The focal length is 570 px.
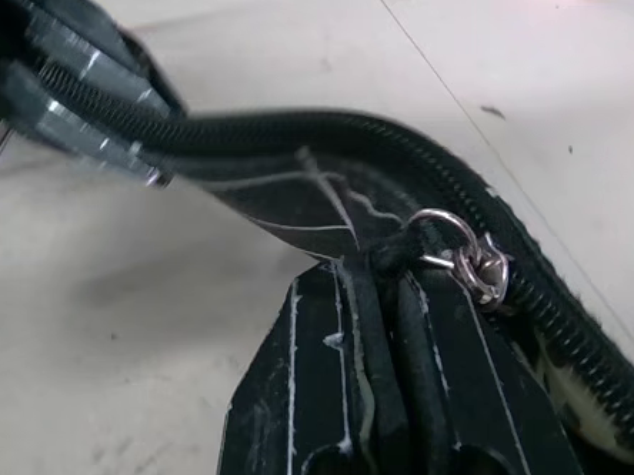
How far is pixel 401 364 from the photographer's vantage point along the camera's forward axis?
0.233ft

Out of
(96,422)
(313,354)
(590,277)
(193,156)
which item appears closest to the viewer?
(313,354)

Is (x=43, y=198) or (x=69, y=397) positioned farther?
(x=43, y=198)

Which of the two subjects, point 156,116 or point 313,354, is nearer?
point 313,354

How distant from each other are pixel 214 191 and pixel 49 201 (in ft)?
0.508

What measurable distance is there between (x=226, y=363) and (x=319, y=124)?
133 millimetres

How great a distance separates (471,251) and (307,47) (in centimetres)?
25.6

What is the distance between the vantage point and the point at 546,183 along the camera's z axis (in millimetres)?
272

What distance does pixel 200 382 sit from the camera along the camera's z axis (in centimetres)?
20.8

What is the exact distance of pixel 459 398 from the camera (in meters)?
0.062

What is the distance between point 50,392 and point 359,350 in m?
0.173

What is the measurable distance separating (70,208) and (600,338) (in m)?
0.226

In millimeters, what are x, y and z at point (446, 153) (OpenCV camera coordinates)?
(22, -15, 97)

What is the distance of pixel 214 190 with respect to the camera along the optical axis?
0.127 metres

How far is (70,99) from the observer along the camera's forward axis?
129mm

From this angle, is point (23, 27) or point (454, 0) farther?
point (454, 0)

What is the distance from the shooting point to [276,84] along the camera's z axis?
0.295 meters

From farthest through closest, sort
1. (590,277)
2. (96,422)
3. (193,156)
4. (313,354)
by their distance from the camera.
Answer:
1. (590,277)
2. (96,422)
3. (193,156)
4. (313,354)

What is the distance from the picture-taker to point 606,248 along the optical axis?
0.253m

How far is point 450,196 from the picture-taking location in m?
0.090

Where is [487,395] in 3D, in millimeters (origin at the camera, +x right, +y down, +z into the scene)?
(19, 18, 63)

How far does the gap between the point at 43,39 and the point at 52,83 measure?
0.044 feet

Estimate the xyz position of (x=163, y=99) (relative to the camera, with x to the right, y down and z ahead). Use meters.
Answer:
(-0.036, -0.033, 0.131)
